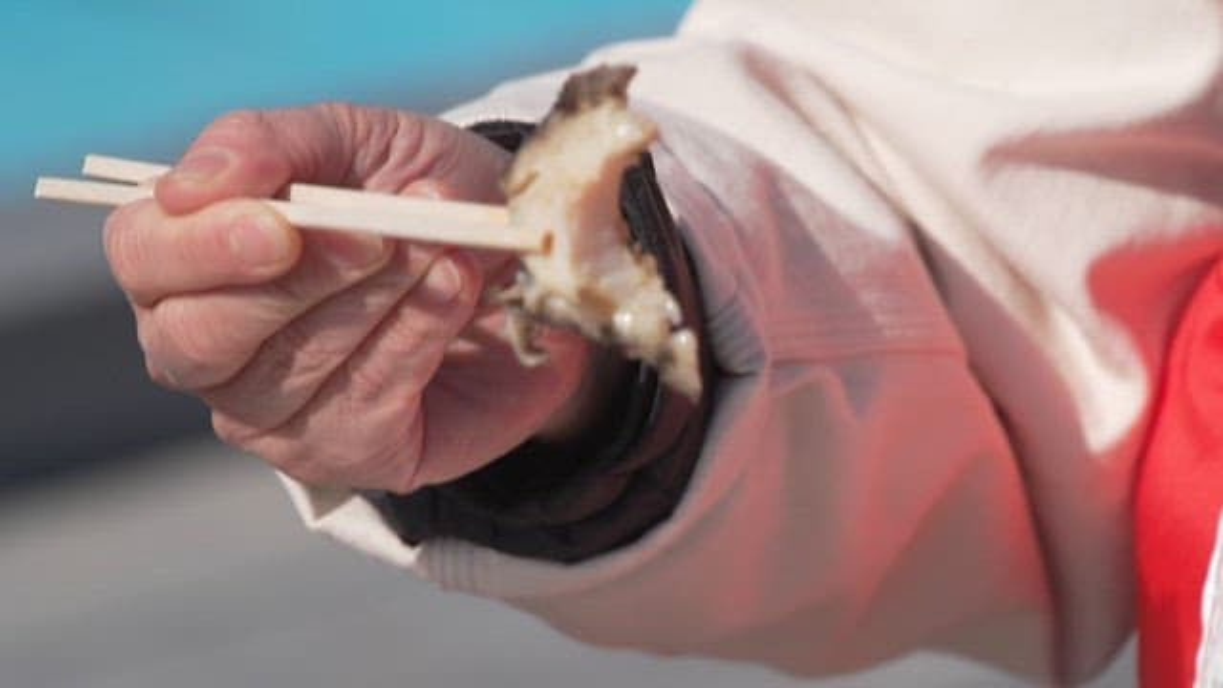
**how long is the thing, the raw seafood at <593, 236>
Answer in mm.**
My estimate is 100 millimetres.

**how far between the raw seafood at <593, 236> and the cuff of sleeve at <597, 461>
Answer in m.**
I'd say 0.181 metres.

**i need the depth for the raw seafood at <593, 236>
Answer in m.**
1.169 metres.

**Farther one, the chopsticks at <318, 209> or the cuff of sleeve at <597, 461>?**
The cuff of sleeve is further.

